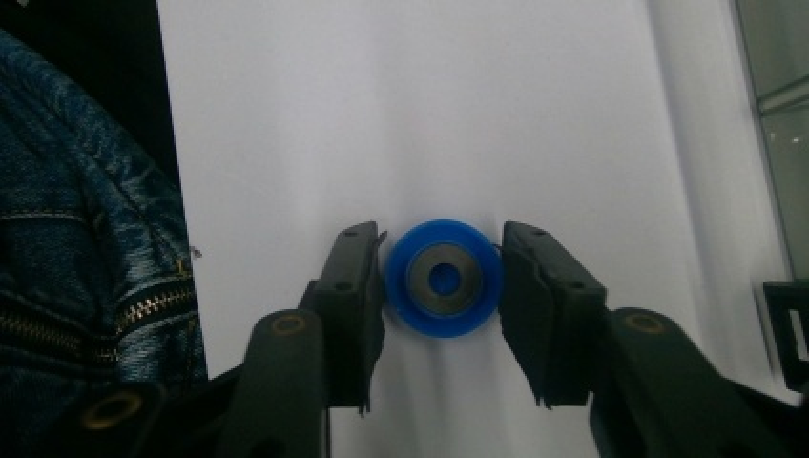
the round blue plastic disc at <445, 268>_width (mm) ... 28
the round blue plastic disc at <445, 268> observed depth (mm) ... 99
